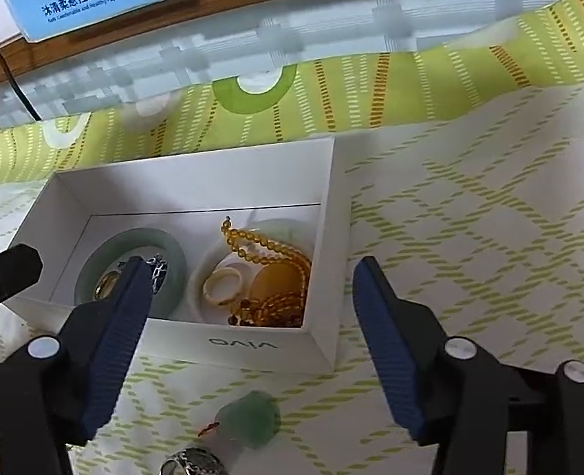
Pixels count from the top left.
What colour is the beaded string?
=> The beaded string is golden amber.
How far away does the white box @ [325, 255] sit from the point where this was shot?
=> 16.0 centimetres
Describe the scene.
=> An open white box holding bangles, beads and other jewellery sits on a pale fabric with green stripes. Dark gripper fingers reach in from the bottom of the view, and a green pendant-like piece and a shiny metallic item lie in front of the box. Behind it is a strip of yellow-green patterned fabric.
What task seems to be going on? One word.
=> Sorting
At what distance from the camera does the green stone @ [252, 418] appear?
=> 16.6 centimetres
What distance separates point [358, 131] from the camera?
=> 24.4 centimetres
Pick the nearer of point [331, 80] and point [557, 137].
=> point [557, 137]
